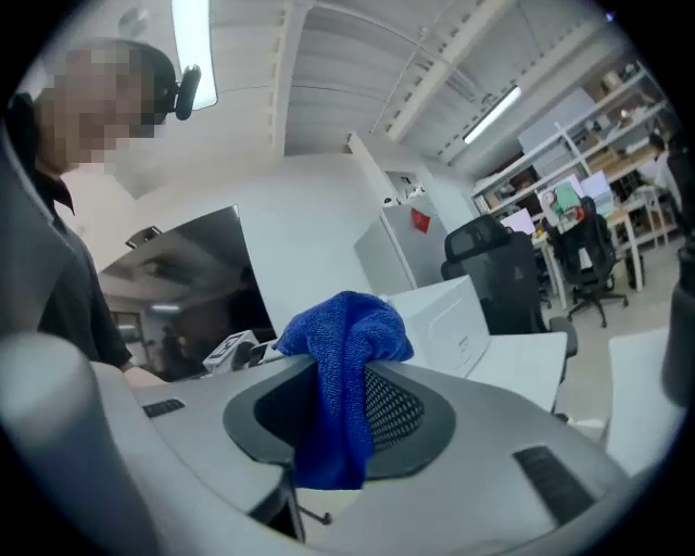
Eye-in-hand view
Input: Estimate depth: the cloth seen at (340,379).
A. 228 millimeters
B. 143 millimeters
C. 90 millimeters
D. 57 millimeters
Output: C
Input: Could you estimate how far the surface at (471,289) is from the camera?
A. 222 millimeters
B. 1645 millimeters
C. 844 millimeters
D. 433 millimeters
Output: D
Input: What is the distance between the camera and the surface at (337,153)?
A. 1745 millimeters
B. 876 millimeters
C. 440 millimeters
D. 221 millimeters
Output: A
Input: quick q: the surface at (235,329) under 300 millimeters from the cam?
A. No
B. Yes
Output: A
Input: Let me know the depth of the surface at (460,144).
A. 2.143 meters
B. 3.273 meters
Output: A
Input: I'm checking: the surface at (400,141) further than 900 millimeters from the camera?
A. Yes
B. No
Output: A
